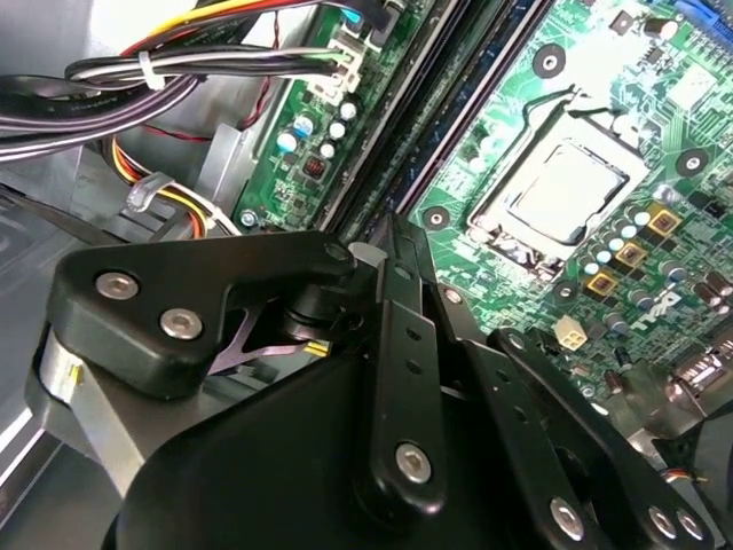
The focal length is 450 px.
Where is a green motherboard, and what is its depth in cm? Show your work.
Pixel: (324, 120)
Edges: (288, 91), (371, 130)
Span in the image = sqrt((371 - 288)^2 + (130 - 91)^2) = 92 px
Physical span: about 3.7 cm
Depth = focal length * physical span / span in the image = 450 * 3.7 / 92 = 18.1 cm
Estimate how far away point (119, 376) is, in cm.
7.0
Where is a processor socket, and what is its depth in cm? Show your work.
Pixel: (568, 172)
Edges: (495, 250), (602, 126)
Span in the image = sqrt((602 - 495)^2 + (250 - 126)^2) = 164 px
Physical span: about 6.5 cm
Depth = focal length * physical span / span in the image = 450 * 6.5 / 164 = 17.8 cm
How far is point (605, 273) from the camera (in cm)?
20.9
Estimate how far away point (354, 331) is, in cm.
10.8
